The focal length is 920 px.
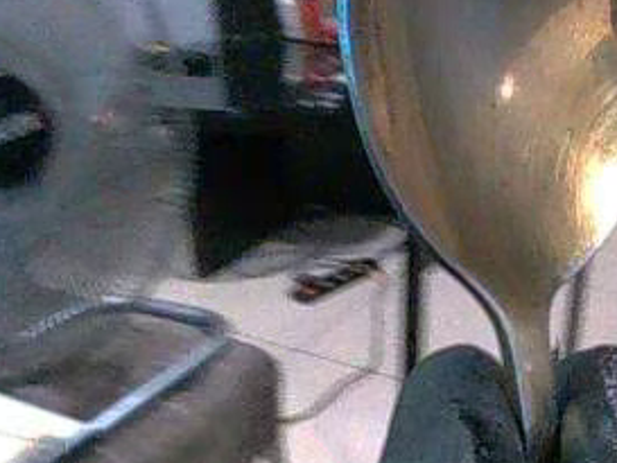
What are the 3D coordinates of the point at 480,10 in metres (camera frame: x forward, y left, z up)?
(0.103, -0.019, 0.024)

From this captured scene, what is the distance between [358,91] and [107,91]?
82.2cm

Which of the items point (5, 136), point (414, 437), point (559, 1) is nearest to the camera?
point (414, 437)

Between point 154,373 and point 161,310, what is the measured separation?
88 millimetres

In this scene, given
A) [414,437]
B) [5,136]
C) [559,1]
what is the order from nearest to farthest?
[414,437], [559,1], [5,136]

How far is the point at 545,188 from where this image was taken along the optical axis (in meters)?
0.104

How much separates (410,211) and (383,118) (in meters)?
0.011

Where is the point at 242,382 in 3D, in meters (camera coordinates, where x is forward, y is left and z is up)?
(0.980, 0.067, -0.159)

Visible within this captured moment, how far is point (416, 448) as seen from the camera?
0.228 ft

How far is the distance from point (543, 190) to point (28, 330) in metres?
0.861

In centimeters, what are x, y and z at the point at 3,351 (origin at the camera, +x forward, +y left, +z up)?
(89.8, 27.6, -11.3)

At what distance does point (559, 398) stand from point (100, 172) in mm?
842

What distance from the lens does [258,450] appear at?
1017mm

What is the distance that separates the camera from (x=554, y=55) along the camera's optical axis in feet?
0.347

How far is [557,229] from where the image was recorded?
0.343 ft

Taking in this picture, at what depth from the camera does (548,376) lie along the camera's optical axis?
0.087 m

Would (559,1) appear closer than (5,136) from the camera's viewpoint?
Yes

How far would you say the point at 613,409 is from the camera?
0.248ft

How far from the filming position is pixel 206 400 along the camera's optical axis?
943 millimetres

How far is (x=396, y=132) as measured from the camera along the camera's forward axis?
10.2 cm

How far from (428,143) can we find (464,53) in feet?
0.036

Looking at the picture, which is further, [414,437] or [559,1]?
[559,1]
